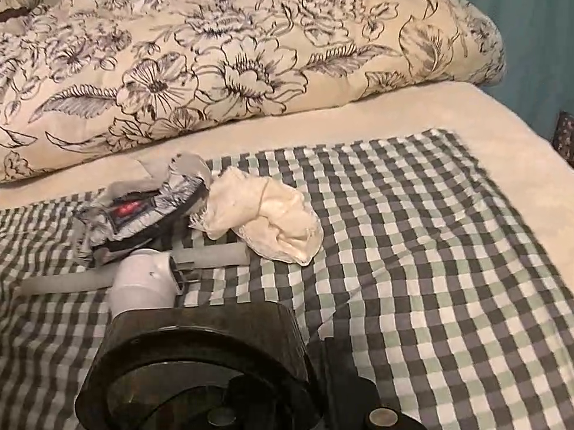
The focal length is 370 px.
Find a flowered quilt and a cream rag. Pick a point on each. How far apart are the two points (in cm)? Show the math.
Flowered quilt: at (168, 47), depth ≈ 39.0 cm
Cream rag: at (266, 212), depth ≈ 24.6 cm
Offset in the image plane ≈ 27.6 cm
Depth offset = 39.0 - 24.6 = 14.4 cm
Straight-line distance = √(offset in the image plane² + depth offset²) = √(27.6² + 14.4²) = 31.1 cm
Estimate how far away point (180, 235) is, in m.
0.27
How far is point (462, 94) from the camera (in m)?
0.46
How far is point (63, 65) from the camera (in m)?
0.36
